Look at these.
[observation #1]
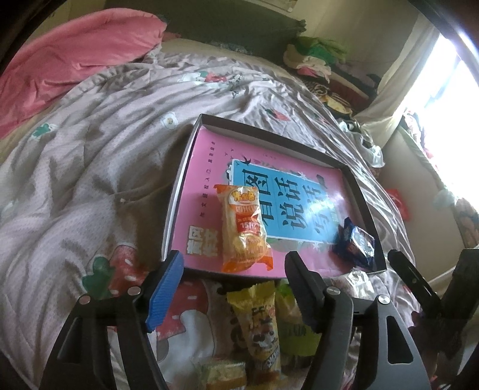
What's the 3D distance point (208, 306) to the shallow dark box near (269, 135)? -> 26.3 centimetres
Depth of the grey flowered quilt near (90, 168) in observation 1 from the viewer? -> 16.0 centimetres
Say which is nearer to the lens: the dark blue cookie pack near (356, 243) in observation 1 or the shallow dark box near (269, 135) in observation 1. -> The dark blue cookie pack
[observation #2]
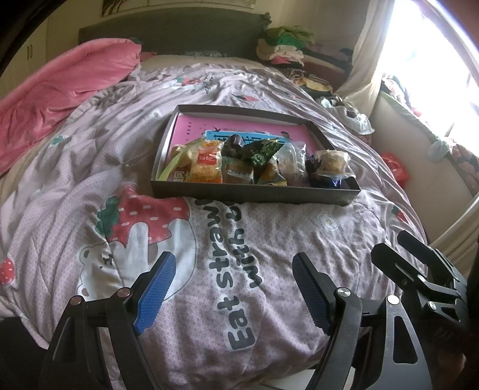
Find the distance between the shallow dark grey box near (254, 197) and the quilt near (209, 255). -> 9.0 centimetres
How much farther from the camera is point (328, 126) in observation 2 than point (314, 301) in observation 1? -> 37.5 centimetres
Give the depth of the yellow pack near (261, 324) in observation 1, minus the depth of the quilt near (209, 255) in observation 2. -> -5.8 centimetres
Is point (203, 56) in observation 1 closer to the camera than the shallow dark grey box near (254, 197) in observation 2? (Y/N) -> N
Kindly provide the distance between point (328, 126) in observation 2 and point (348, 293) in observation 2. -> 50.9 centimetres
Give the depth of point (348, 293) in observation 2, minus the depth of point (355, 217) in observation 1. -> -21.3 centimetres
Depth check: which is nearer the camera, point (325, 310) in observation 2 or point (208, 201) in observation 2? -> Point (325, 310) in observation 2
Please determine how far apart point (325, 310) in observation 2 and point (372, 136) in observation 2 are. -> 196.7 centimetres
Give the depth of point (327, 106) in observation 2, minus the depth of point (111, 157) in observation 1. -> 106.7 centimetres
